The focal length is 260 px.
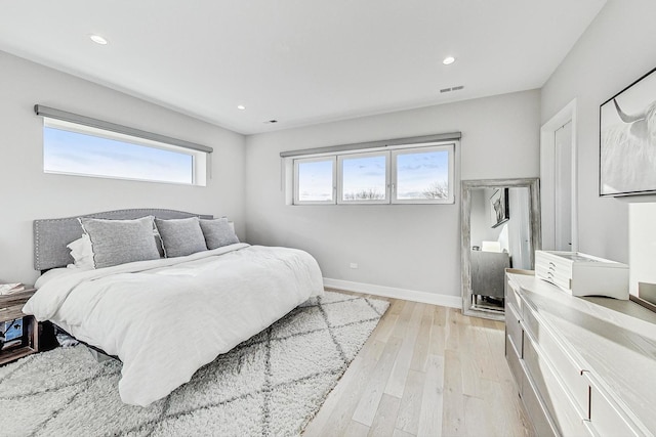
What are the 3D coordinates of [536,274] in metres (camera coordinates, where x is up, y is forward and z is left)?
(-0.39, 1.80, -1.45)

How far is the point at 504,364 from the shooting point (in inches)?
78.3

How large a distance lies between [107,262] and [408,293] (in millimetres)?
3240

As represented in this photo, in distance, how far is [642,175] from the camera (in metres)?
1.28

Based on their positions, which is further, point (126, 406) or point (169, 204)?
point (169, 204)

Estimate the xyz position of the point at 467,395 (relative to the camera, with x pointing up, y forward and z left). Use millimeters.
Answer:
(-1139, 1668, -899)

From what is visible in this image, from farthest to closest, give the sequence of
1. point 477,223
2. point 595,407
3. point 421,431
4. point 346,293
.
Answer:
point 346,293
point 477,223
point 421,431
point 595,407

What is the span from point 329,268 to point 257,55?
2.81m

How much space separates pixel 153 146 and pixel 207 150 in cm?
67

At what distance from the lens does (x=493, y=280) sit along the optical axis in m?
2.93

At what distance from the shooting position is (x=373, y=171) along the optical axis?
368cm

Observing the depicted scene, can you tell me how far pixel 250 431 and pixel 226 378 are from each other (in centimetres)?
51

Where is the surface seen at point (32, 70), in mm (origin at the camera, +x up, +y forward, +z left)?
(1311, 2289, 2608)

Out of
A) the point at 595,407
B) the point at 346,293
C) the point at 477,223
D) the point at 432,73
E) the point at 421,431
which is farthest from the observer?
the point at 346,293

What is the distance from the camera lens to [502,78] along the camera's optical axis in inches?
100

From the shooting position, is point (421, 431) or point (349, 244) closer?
point (421, 431)

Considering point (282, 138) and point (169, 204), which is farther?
point (282, 138)

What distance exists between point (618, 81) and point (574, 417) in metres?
1.78

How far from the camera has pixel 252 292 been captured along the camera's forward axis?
2.15 m

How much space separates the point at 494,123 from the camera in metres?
2.94

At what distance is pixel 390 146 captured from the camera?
3438 millimetres

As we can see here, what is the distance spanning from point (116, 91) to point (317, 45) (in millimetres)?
2377

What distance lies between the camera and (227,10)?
169 centimetres
